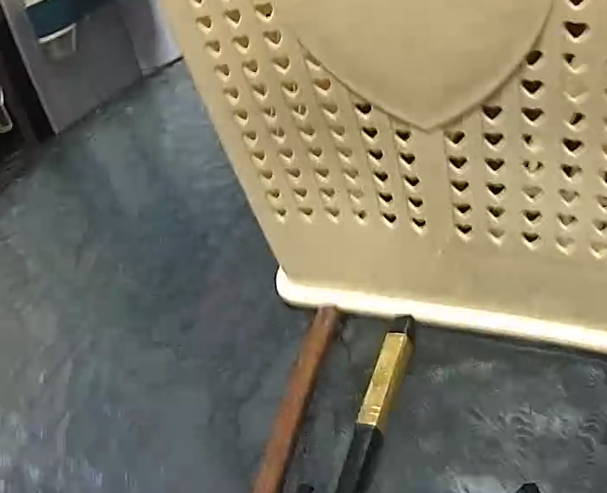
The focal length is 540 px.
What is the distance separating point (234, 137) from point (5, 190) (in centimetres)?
34.8

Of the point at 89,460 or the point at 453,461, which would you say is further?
the point at 89,460

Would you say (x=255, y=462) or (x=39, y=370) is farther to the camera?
(x=39, y=370)

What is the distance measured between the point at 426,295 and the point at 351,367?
3.3cm

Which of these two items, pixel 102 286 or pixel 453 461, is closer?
pixel 453 461

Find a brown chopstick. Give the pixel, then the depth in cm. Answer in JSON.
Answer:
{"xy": [290, 425], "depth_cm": 14.6}

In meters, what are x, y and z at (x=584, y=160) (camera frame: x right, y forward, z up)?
(0.060, 0.106, 0.022)

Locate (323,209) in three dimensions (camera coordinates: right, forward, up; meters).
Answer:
(0.005, 0.156, 0.011)

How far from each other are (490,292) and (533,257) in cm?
2.1

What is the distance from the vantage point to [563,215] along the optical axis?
119 millimetres

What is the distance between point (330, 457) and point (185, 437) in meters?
0.05

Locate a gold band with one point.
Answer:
(385, 380)

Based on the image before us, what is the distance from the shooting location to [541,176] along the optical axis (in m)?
0.12

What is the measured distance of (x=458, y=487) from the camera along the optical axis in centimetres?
12.3

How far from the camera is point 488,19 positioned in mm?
94

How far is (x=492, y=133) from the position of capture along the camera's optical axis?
114mm

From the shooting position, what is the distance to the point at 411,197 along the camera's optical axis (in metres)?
0.14

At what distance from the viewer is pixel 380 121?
0.12 m

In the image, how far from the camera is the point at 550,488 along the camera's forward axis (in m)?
0.12
